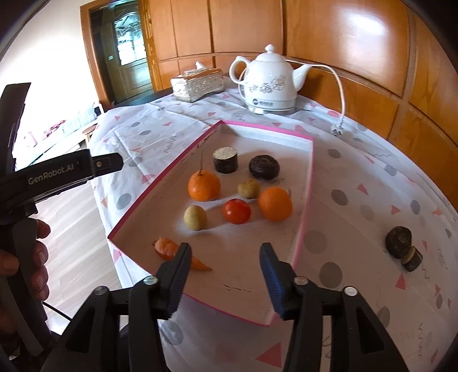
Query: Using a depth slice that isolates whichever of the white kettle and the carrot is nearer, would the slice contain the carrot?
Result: Yes.
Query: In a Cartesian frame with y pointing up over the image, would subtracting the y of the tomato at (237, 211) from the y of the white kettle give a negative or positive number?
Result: Positive.
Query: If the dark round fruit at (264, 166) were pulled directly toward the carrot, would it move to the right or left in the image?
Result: Left.
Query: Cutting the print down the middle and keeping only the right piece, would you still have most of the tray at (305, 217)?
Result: Yes.
